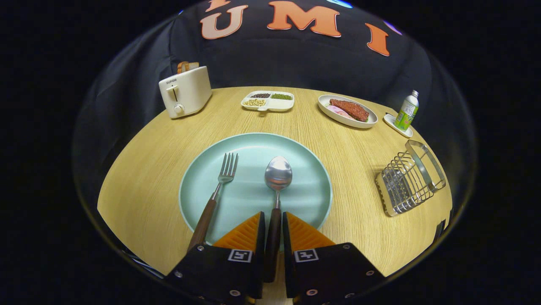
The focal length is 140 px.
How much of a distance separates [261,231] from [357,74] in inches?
31.88

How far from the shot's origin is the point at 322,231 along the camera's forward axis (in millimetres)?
145

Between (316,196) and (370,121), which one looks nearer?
(316,196)

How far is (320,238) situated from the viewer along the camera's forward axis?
8.6 centimetres

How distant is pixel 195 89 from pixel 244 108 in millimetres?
171

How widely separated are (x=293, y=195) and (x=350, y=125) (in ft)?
0.868

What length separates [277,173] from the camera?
18.5cm

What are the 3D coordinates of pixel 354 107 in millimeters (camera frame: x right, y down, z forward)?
(253, -183, 355)

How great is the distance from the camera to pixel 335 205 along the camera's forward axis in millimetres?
172

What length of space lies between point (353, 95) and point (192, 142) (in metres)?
0.772

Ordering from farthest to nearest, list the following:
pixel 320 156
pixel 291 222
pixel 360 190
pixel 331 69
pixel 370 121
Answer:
1. pixel 331 69
2. pixel 370 121
3. pixel 320 156
4. pixel 360 190
5. pixel 291 222

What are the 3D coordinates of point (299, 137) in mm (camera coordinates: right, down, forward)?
(54, -50, 280)

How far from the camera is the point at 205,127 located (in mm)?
305

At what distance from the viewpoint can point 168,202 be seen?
0.519ft

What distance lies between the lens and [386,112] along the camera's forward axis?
43.9cm

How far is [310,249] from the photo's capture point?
66 mm

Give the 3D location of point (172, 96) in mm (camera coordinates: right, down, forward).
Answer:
(-292, -202, 278)

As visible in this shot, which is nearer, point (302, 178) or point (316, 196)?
point (316, 196)

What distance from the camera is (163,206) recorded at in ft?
0.495

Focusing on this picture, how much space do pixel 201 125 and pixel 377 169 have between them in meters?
0.422

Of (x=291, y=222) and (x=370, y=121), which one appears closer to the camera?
(x=291, y=222)

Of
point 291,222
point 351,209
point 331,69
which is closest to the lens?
point 291,222

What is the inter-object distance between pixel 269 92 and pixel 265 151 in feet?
1.068
